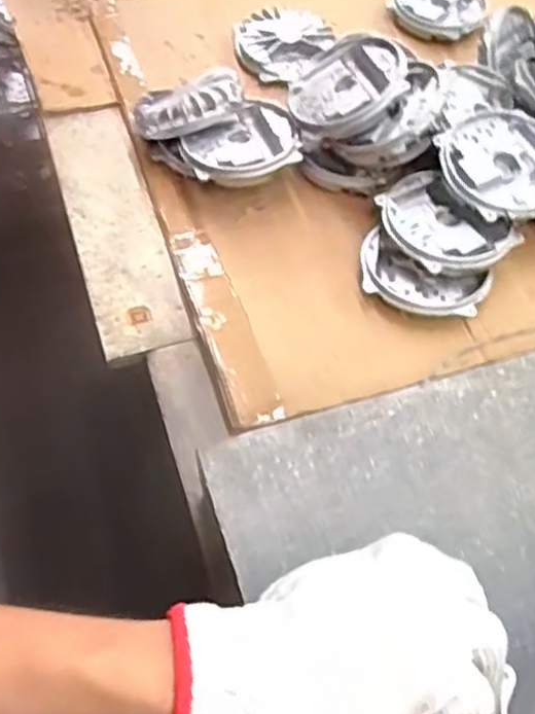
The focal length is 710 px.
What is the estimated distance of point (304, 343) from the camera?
23.76 inches

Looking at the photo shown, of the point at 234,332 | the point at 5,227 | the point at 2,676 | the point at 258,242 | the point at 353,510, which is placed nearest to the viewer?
the point at 2,676

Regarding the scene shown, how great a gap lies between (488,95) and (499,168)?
120 mm

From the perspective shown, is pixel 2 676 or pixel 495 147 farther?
pixel 495 147

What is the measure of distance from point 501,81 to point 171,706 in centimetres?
64.4

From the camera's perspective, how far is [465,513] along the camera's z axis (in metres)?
0.43

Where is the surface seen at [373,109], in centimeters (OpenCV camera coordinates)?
(9.2, -21.3, 62.0)

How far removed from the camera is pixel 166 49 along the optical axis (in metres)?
0.82

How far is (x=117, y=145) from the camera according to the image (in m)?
0.73

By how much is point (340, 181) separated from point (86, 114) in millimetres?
284

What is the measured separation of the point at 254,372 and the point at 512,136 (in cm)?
31.7

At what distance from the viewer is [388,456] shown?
0.45 meters

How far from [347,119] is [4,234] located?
1039mm

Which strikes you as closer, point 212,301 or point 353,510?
point 353,510

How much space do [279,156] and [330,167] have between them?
67mm

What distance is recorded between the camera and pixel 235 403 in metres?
0.54

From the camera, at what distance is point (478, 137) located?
62.7cm

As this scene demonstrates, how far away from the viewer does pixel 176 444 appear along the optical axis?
0.54 m

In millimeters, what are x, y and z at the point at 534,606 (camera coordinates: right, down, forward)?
(151, 141, 397)

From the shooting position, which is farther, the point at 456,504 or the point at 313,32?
the point at 313,32

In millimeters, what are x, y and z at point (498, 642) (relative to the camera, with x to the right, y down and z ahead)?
(105, 130, 318)

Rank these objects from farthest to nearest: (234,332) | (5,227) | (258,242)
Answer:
(5,227) → (258,242) → (234,332)

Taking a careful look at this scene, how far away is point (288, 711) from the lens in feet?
0.93
